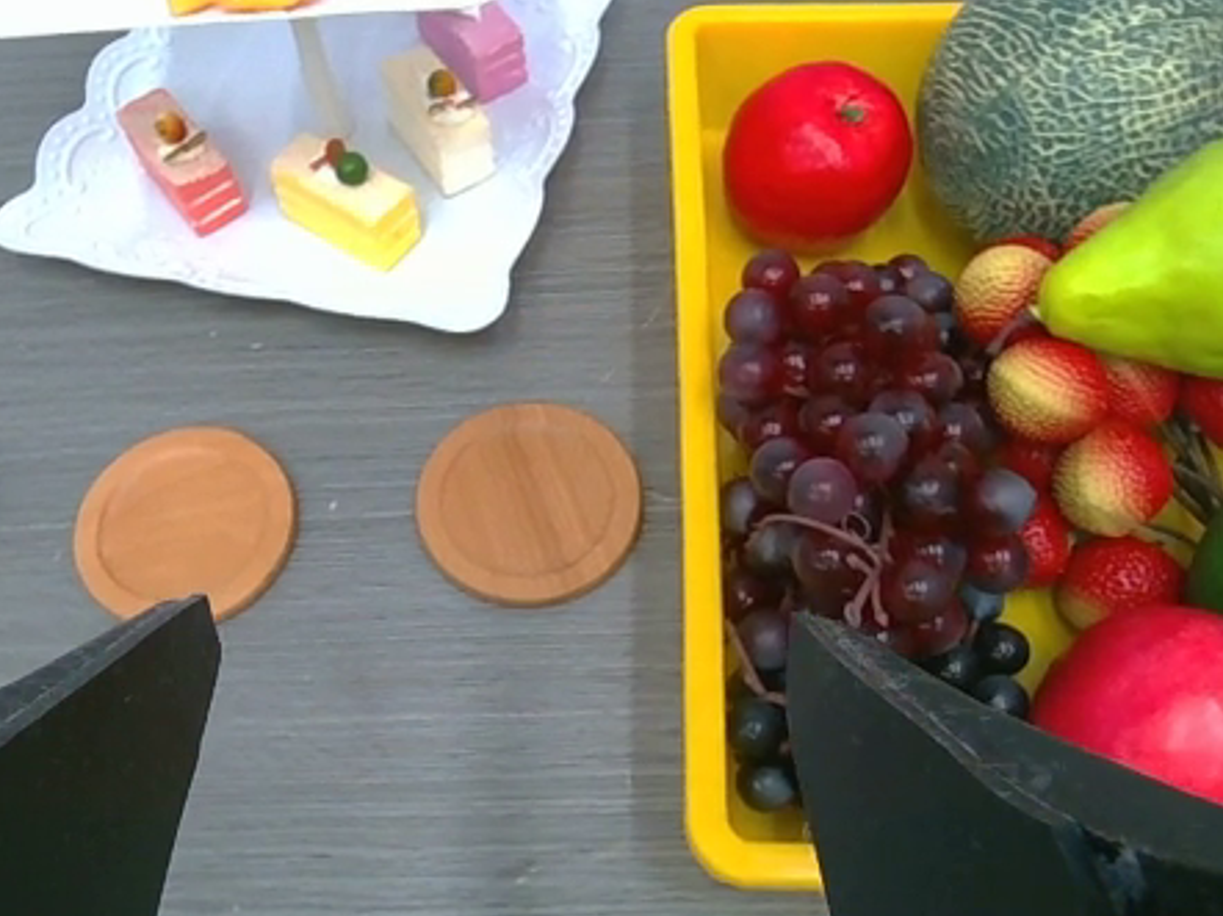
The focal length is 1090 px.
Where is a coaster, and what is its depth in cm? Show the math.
Pixel: (529, 502)
Endpoints: (416, 505), (640, 505)
Apparent size = 640 - 416 = 224 px
Real size ≈ 8.8 cm
Distance from the camera = focal length * real size / apparent size = 1090 * 8.8 / 224 = 42.8 cm
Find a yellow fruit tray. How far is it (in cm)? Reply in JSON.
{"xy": [726, 51], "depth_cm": 48.0}
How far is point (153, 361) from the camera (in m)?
0.478
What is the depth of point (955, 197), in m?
0.430
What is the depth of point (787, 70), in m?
0.485
